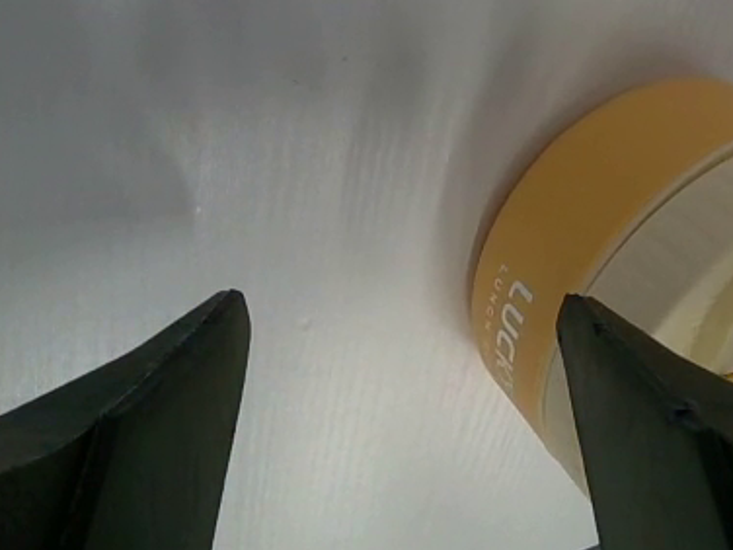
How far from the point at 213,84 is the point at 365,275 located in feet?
0.22

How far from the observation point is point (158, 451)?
10.0 cm

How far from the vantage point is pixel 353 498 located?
0.25 meters

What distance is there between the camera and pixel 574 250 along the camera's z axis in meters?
0.18

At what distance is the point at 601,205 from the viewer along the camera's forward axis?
17.6 centimetres

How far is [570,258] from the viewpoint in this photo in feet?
0.59

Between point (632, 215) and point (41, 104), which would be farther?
point (632, 215)

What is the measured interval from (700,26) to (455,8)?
3.23 inches

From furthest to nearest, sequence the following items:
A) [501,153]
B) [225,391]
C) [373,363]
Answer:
1. [373,363]
2. [501,153]
3. [225,391]

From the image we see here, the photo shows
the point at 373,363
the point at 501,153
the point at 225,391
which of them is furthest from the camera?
the point at 373,363

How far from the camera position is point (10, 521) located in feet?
0.21

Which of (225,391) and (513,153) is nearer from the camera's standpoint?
(225,391)

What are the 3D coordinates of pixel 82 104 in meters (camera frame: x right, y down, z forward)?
(-0.052, -0.032, 0.141)

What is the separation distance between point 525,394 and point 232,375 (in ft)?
0.30

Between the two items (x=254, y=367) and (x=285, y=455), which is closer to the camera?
(x=254, y=367)

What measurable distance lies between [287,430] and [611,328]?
0.12 m

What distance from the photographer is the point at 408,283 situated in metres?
0.21

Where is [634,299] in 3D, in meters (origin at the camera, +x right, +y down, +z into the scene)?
(0.060, 0.005, 0.167)

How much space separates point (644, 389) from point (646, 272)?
74 mm

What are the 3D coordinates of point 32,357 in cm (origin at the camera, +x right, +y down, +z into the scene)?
(-7.1, 1.7, 16.9)

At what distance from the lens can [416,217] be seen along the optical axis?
194 millimetres

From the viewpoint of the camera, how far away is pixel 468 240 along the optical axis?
207 mm

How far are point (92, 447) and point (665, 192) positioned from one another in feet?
0.43
